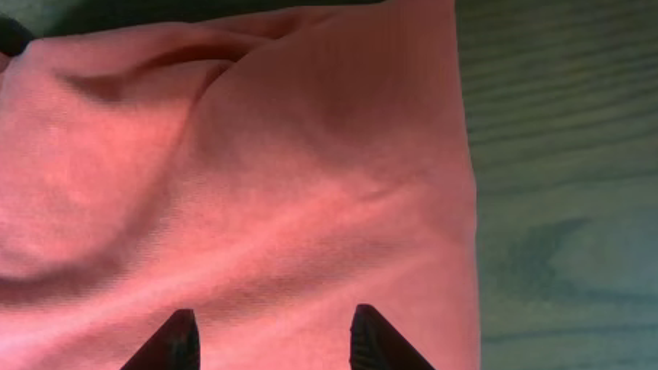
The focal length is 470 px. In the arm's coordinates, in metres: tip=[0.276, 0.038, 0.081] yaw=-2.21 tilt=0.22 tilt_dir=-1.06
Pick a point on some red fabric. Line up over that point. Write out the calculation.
Red fabric: at (209, 167)
Where the gripper would land: (255, 235)
Offset right in the picture ≈ -0.015 m
Offset up in the picture ≈ 0.023 m
Picture right, in the arm's axes = (cos(yaw), sin(yaw)) = (cos(-2.21), sin(-2.21)) = (-0.597, -0.803)
Picture up, in the arm's axes = (-sin(yaw), cos(yaw)) = (0.803, -0.597)
Move = offset right × picture right + offset up × picture up = -0.015 × (-0.597, -0.803) + 0.023 × (0.803, -0.597) = (0.027, -0.002) m
Target = tip + move = (0.276, 0.038) + (0.027, -0.002) = (0.303, 0.036) m
Length of the move = √(0.027² + (-0.002)²) = 0.027 m
Lined up before moving (within 0.02 m)? 0.027 ≥ 0.02, so no
